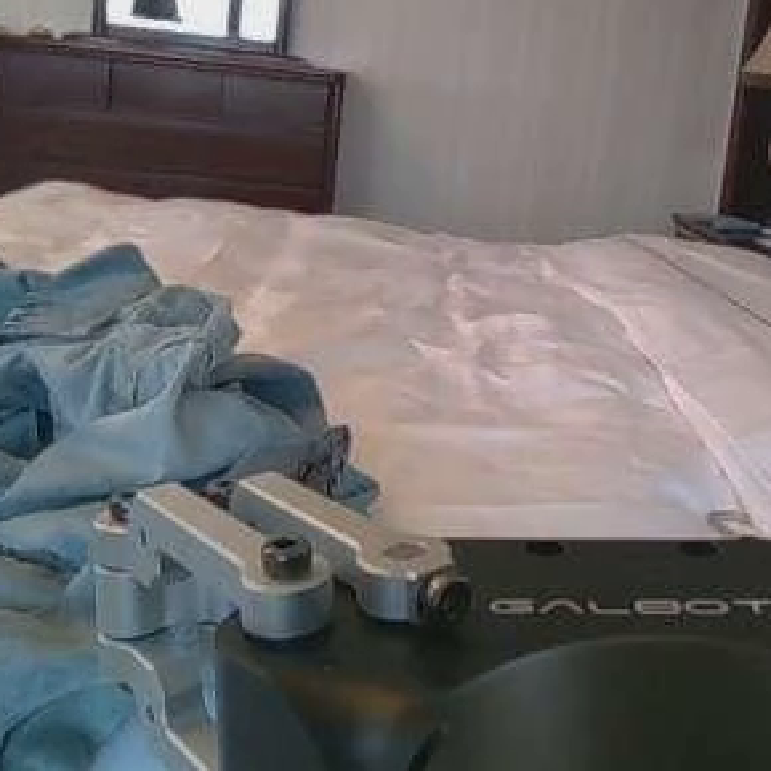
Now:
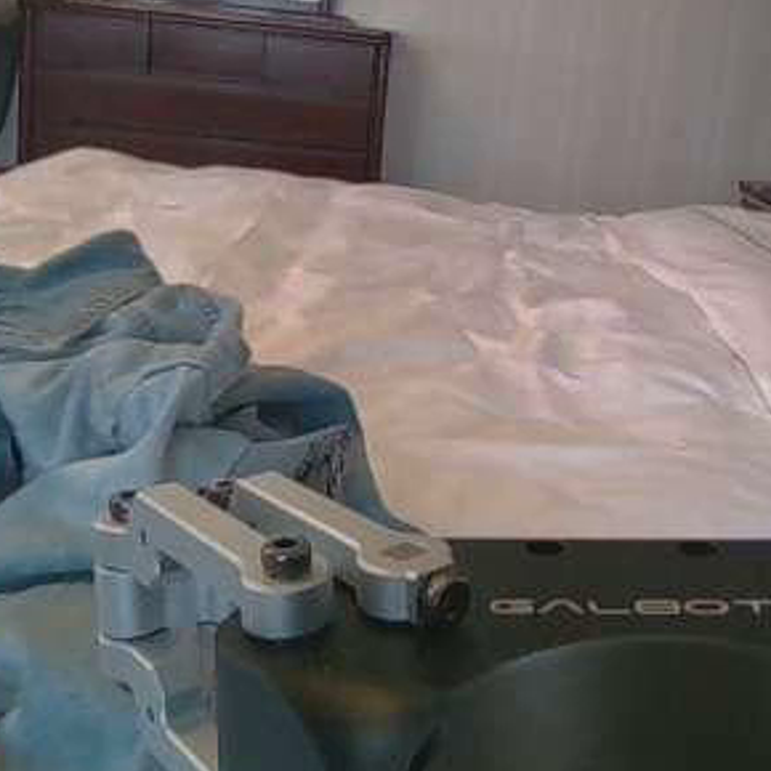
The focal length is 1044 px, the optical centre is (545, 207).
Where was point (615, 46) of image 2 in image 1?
[559, 86]
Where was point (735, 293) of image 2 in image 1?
[650, 308]
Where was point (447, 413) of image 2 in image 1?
[395, 404]
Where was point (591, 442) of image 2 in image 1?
[517, 426]
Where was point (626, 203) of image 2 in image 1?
[569, 236]
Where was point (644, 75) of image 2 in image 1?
[587, 114]
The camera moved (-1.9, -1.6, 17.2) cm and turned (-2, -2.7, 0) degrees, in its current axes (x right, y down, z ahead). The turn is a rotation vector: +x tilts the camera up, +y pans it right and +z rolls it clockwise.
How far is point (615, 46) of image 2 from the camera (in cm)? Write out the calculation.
Match in image 1: (559, 86)
Lens distortion: small
With the camera's turn undone = (559, 86) rotated by (2, 2.7, 0) degrees = (608, 49)
Disparity in x = 608 - 615 = -7 px, too small to triangulate
Depth ≈ 399.9 cm
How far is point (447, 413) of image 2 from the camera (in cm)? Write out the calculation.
Match in image 1: (395, 404)
Lens distortion: small
With the camera's turn undone = (395, 404) rotated by (2, 2.7, 0) degrees = (446, 365)
Disparity in y = 365 - 413 = -48 px
Pixels from centre = 365 - 207 = 158 px
Depth = (focal length · move down - pixels from centre · move ahead) / disparity = (1044 · (-1.6) - 158 · 17.2) / (-48) = (-1670.4 - 2717.6) / (-48) = -4388 / (-48) = 91.4 cm
